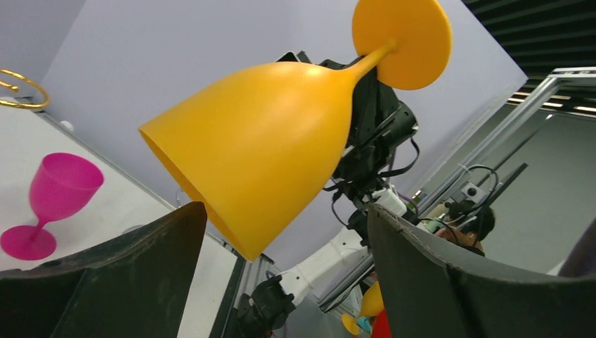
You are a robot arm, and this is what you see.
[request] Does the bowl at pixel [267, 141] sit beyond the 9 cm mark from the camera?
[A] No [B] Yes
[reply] B
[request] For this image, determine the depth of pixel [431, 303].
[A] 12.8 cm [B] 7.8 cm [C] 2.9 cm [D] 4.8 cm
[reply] B
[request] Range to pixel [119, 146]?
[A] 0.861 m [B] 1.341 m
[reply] A
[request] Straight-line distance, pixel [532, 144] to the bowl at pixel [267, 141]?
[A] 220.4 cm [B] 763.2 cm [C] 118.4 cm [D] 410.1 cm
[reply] D
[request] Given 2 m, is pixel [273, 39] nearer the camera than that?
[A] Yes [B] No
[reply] A
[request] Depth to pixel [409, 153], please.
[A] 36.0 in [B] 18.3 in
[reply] A
